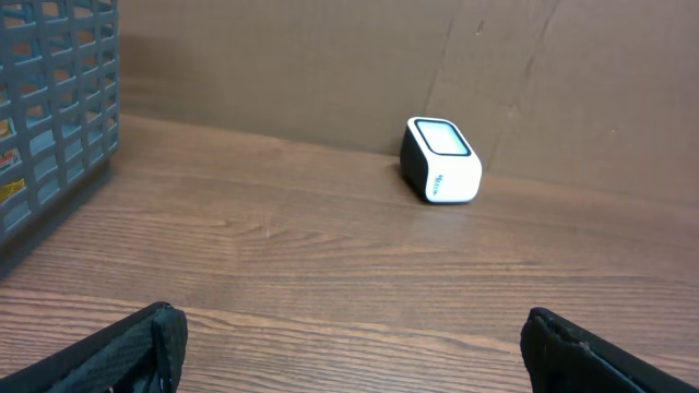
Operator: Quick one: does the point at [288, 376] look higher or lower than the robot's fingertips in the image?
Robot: Lower
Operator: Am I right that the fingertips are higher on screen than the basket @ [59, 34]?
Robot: No
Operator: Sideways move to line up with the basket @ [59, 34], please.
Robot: Left: 8.9in
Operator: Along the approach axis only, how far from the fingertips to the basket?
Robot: 9.1in
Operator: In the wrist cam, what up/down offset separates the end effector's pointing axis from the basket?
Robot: Up: 2.6in
